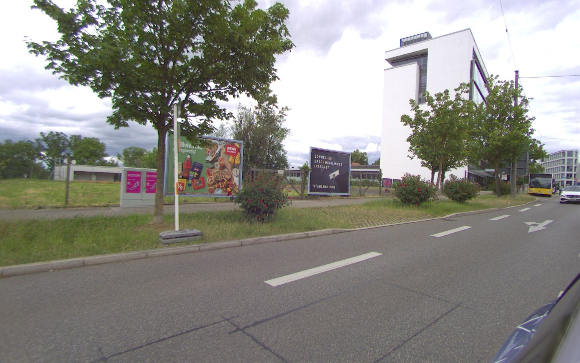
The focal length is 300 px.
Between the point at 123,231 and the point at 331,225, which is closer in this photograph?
the point at 123,231

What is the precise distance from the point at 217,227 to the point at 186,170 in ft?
22.2

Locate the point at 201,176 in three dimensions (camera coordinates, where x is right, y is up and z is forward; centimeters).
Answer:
(-404, 6, 1430)

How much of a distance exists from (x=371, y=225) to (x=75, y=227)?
8165mm

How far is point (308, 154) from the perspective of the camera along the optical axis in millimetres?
18229

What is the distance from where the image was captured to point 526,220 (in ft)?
39.6

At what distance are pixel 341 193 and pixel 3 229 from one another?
658 inches

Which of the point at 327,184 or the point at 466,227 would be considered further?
the point at 327,184

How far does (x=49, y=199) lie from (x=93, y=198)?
1.56 meters

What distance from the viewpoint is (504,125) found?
23984 millimetres

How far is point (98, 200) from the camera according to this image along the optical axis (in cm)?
1293

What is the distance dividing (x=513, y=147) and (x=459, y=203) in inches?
474

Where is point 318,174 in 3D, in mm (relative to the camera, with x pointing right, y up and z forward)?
(2041, 195, 18702)

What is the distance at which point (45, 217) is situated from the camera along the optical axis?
7920mm

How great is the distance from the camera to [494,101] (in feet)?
77.7

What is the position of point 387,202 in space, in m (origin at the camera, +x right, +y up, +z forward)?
(5.14, -1.20, 15.25)

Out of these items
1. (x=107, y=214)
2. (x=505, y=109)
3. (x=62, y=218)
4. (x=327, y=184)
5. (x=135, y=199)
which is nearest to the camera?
(x=62, y=218)

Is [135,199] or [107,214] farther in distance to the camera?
[135,199]

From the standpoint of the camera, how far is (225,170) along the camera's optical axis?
15.0 metres

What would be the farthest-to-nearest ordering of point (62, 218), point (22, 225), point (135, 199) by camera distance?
point (135, 199)
point (62, 218)
point (22, 225)

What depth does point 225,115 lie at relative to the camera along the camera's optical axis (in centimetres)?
970

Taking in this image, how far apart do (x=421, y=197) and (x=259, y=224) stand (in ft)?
31.4

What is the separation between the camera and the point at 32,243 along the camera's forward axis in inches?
233
